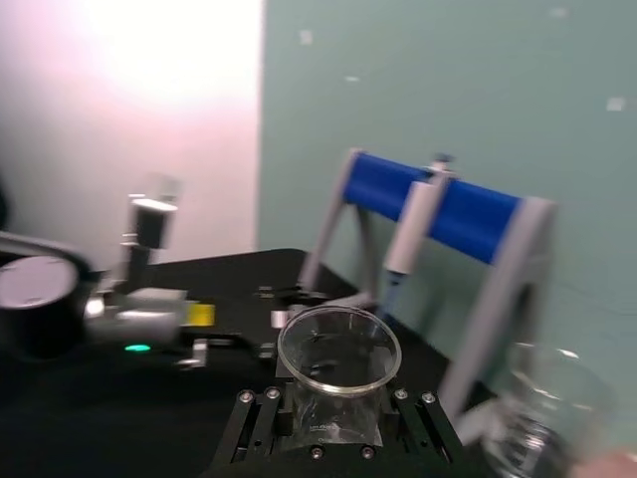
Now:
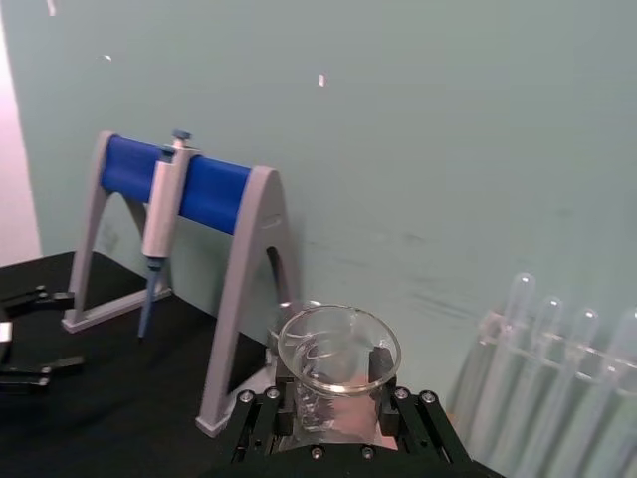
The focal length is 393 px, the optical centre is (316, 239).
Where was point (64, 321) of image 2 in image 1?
hidden
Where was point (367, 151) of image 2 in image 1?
out of view
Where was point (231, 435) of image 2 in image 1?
on the gripper
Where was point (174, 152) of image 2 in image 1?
[432, 174]
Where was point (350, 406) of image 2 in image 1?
moved
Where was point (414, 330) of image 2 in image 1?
out of view
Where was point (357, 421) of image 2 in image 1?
moved
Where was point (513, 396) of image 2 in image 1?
out of view
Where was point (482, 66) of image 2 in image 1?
out of view
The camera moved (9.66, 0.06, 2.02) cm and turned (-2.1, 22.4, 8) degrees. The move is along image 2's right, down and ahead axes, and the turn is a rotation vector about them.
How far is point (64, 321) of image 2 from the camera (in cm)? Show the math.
Same point in image 1: hidden, so can't triangulate
Depth: about 55.1 cm
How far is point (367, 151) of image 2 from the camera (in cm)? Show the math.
Same point in image 1: out of view, so can't triangulate
Depth: about 40.6 cm
